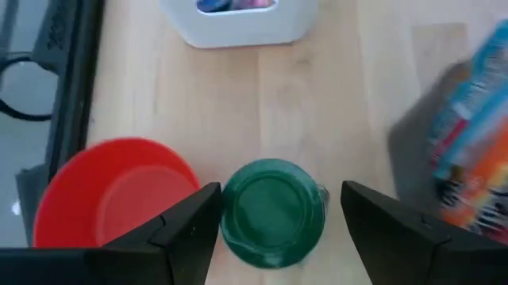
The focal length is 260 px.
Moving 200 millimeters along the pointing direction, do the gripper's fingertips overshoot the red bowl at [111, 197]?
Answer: Yes
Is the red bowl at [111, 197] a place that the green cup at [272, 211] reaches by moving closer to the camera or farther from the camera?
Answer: Farther
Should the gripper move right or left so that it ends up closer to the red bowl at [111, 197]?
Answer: Left
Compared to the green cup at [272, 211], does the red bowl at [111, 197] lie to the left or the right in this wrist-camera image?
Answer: Left
